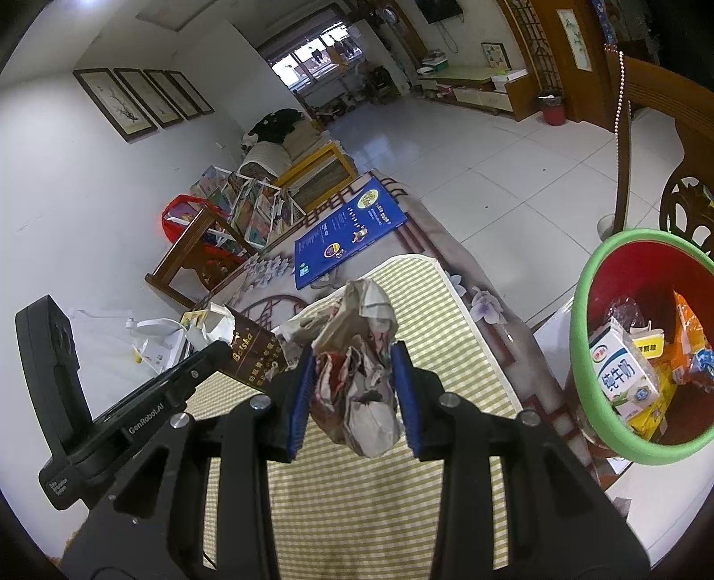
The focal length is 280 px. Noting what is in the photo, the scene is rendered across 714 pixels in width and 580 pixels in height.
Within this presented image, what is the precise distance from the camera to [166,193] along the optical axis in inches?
47.10

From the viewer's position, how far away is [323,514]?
0.24 meters

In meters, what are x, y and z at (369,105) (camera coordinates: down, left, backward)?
(-3.386, -0.289, -4.565)

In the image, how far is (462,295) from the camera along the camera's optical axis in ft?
1.11

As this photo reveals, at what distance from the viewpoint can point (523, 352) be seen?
249 mm

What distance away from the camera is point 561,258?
3.268 ft

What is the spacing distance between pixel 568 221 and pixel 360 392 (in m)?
1.48

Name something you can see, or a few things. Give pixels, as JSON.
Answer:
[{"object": "milk carton", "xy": [623, 375]}, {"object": "green-rimmed bin", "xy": [594, 357]}]

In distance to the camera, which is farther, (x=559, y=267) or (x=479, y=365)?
(x=559, y=267)

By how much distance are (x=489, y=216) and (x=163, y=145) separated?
2.09 meters

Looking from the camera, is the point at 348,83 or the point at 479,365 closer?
the point at 479,365

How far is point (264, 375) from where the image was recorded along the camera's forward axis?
8.28 inches

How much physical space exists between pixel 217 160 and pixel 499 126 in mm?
2490

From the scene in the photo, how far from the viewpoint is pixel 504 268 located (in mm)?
1158

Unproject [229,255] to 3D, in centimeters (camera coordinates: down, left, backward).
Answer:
(-11.1, 57.6, -116.8)

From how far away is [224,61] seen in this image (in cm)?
231.5

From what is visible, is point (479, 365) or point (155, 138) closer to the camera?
point (479, 365)

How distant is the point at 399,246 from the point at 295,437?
42.3 centimetres
